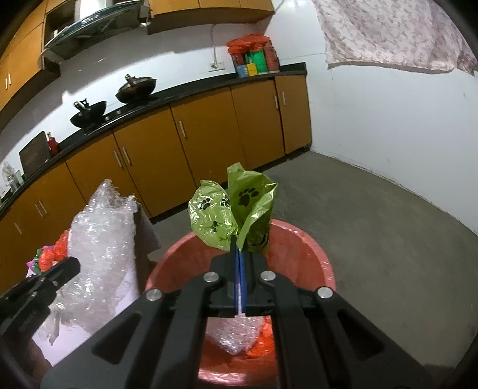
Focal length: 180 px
Scanning this image left to right, as in English, would you reach the red bin at [326, 271] after or before the centre? Answer: after
To fix the centring error on the red bin at [326, 271], should the camera be rotated right or left? Answer: right
